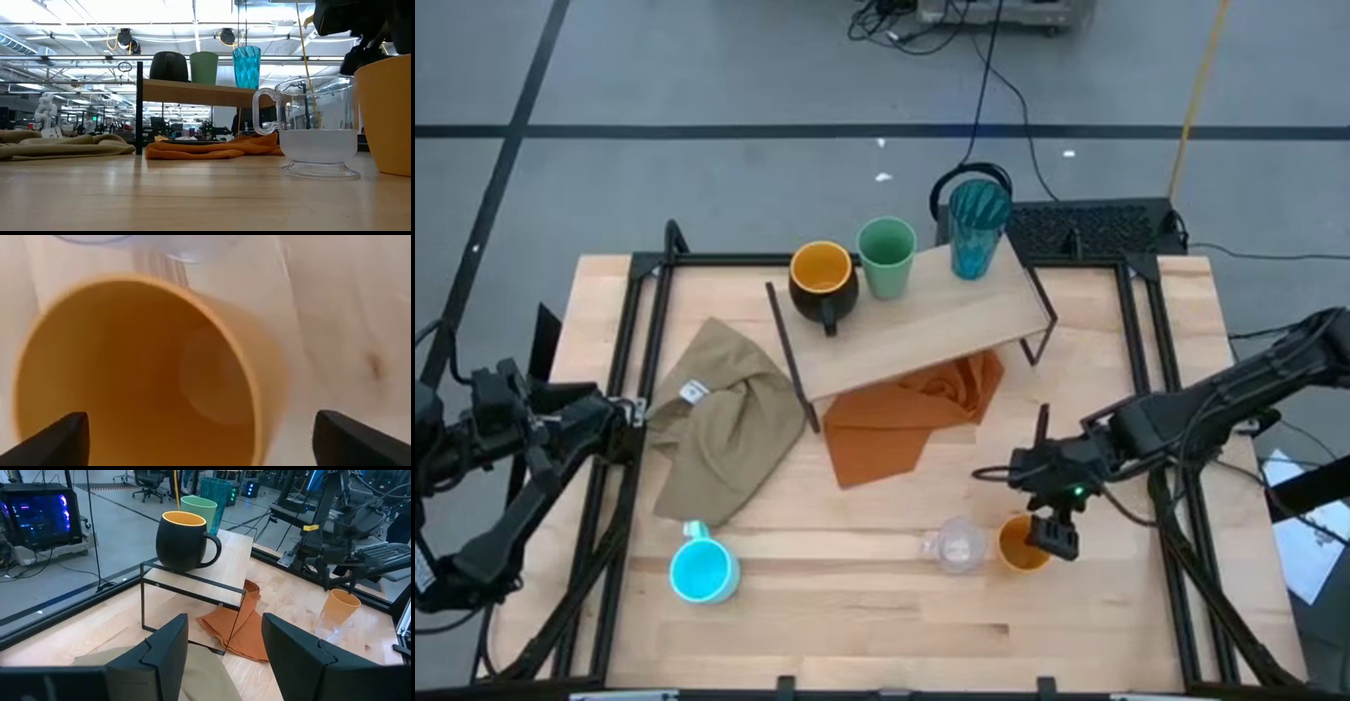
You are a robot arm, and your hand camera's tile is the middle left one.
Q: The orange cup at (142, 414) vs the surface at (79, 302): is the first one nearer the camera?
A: no
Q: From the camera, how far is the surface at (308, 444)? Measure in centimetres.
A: 20.4
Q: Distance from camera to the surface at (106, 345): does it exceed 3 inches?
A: yes
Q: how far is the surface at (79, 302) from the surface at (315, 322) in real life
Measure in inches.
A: 4.4
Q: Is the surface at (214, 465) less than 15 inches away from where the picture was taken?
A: yes
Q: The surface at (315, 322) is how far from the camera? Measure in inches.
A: 7.8
